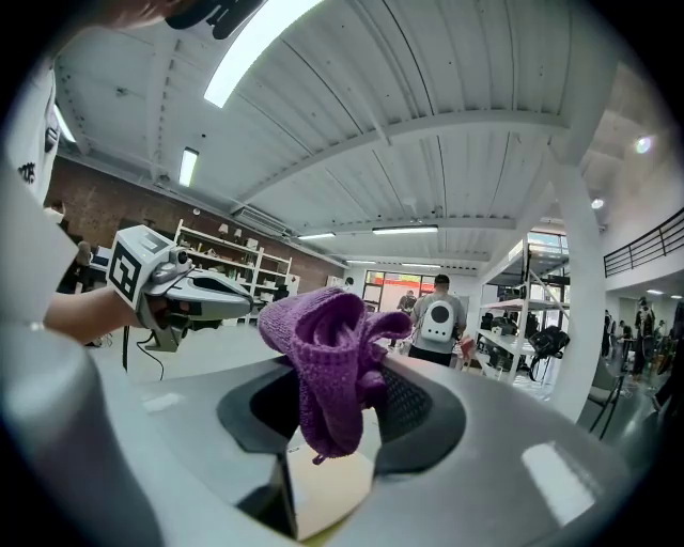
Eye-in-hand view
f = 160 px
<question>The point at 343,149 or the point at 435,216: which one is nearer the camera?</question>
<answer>the point at 343,149</answer>
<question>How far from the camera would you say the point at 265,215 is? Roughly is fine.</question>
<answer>361cm</answer>
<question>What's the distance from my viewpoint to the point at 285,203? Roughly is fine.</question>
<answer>312cm</answer>
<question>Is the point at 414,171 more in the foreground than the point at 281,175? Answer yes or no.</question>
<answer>yes</answer>
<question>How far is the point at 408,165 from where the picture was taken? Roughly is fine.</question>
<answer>166cm</answer>
